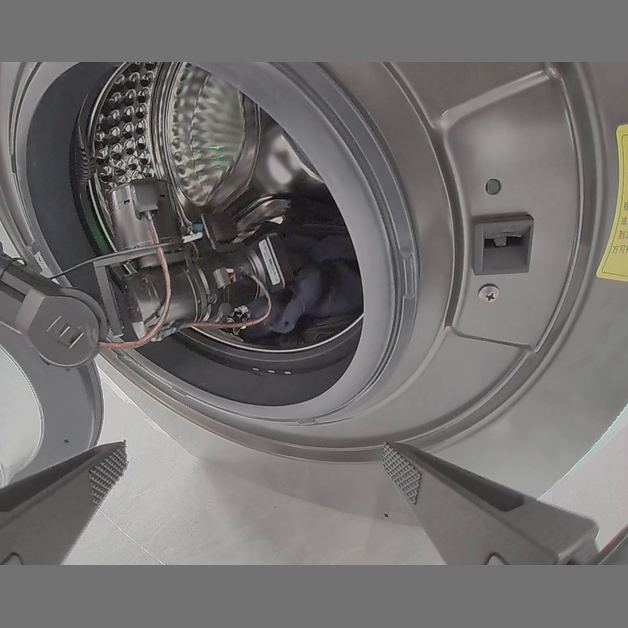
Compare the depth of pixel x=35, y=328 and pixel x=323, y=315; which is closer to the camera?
Pixel x=35, y=328
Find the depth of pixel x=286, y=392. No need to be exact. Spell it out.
Ten inches
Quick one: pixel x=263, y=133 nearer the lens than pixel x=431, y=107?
No
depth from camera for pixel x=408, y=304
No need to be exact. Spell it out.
Five inches
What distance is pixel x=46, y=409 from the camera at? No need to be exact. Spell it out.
Nine inches
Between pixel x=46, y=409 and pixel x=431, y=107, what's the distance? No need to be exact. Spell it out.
Eighteen inches
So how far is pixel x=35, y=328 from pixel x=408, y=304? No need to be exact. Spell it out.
Nine inches
